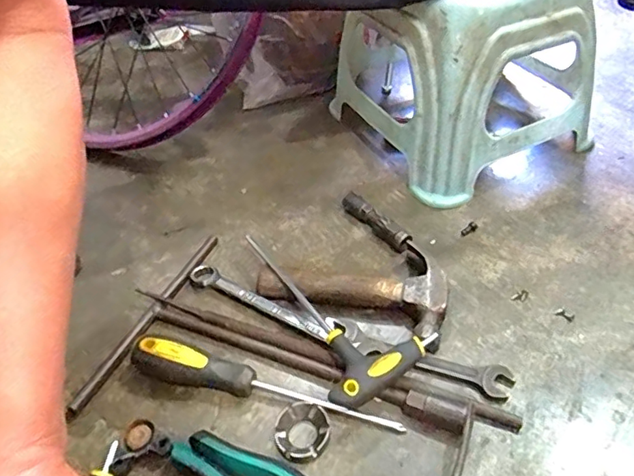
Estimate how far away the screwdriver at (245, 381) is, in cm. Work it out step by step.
Edges: (137, 340), (404, 434)
True size parallel to the image plane ≈ 22.0 cm
Size in the image = √((404 - 137)² + (434 - 340)²) = 283 px
Focal length ≈ 520 px
Depth = focal length · true size / size in the image = 520 · 22.0 / 283 = 40.4 cm
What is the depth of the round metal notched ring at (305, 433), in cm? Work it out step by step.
Edges: (302, 402), (302, 464)
True size parallel to the image plane ≈ 4.6 cm
Size in the image = 464 - 402 = 62 px
Depth = focal length · true size / size in the image = 520 · 4.6 / 62 = 38.6 cm
